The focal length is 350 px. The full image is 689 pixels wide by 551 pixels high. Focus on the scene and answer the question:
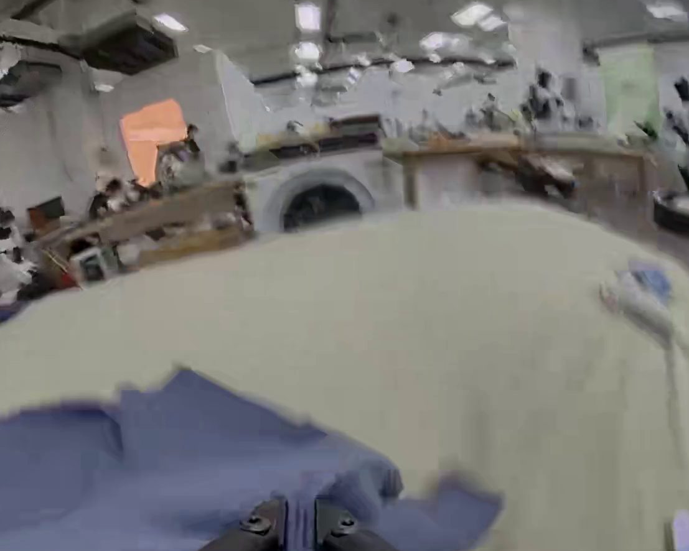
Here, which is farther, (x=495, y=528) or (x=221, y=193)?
(x=221, y=193)

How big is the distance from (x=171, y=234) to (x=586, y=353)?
221.1cm

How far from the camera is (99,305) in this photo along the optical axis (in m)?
0.73

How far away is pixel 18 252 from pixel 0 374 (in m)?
3.62

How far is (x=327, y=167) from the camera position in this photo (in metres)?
1.43

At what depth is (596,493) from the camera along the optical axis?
0.583ft

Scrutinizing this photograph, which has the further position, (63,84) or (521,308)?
(63,84)

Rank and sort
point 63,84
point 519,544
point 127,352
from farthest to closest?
point 63,84 → point 127,352 → point 519,544

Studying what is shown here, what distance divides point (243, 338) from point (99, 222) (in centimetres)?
148.7

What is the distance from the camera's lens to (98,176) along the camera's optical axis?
503.1 cm

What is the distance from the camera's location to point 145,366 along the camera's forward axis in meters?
0.42

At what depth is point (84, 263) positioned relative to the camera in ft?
8.83

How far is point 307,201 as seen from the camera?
4.944 ft

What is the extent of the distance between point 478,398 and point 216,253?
0.85 m

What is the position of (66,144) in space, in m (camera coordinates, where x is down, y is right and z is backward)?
(-2.562, -4.582, -4.627)

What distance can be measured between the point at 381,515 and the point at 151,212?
168.7cm

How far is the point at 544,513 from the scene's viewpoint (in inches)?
6.94

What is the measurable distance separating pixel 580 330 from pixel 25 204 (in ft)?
21.02

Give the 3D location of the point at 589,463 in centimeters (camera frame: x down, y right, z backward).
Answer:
(12.8, 19.3, -20.3)

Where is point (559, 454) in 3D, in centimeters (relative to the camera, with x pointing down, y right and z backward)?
(12.6, 17.2, -21.7)

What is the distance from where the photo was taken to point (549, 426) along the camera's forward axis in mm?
246

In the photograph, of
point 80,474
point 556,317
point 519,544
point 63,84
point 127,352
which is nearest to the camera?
point 519,544
